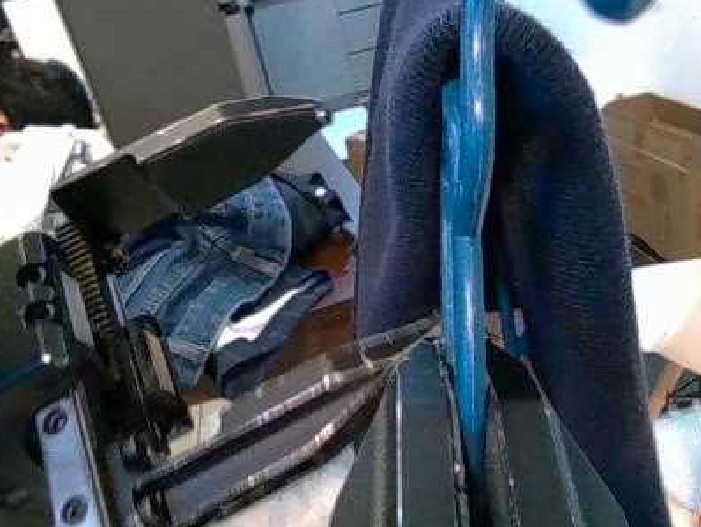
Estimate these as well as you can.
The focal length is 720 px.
how far is the surface at column 471, row 249 from the surface at column 562, row 365 in real life
a) 3.5 centimeters
b) 2.1 centimeters
c) 1.2 centimeters
d) 0.7 centimeters
Answer:
a)
Of the two, the surface at column 590, row 513 and the surface at column 305, row 133, which one is farther back?
a) the surface at column 305, row 133
b) the surface at column 590, row 513
Answer:
a)
Which is farther away in this picture, the surface at column 323, row 304 or the surface at column 302, row 448?
a) the surface at column 323, row 304
b) the surface at column 302, row 448
Answer:
a)
